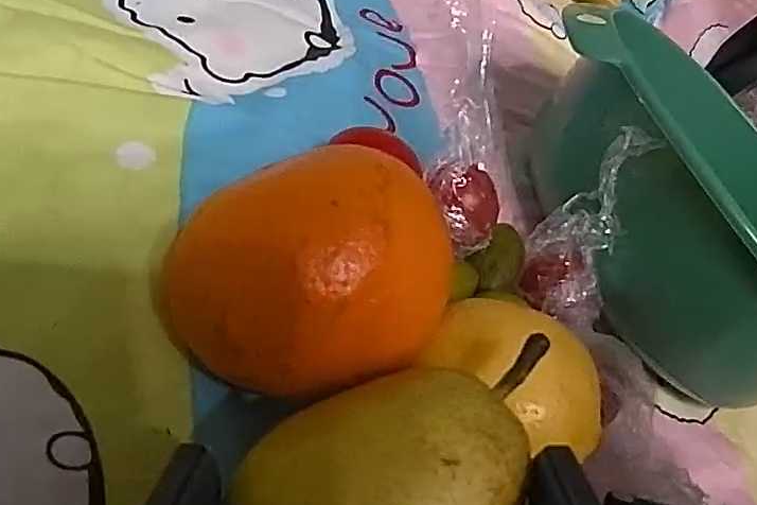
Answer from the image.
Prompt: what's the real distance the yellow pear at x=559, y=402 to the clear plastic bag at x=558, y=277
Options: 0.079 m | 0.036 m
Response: 0.079 m

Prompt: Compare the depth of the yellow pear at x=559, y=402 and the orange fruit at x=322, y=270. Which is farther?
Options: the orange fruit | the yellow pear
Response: the yellow pear

